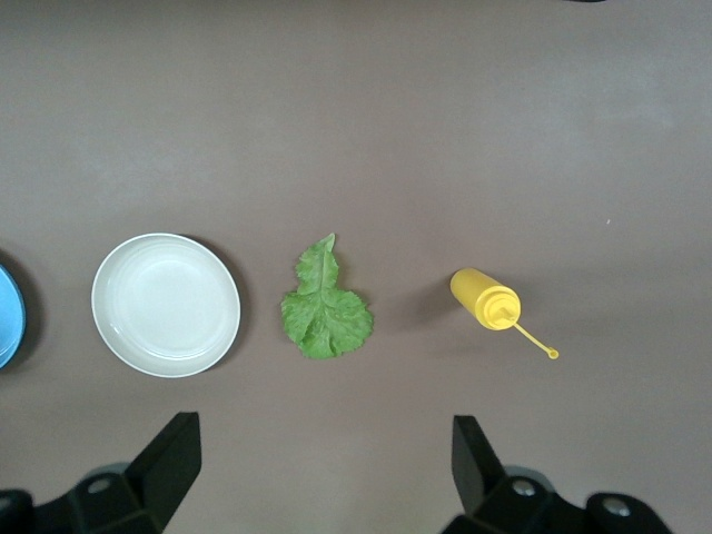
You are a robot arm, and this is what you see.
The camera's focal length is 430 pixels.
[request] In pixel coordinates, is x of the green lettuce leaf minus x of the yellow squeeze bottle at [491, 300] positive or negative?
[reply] negative
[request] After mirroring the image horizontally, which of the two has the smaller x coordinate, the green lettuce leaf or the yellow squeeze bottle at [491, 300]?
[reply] the yellow squeeze bottle
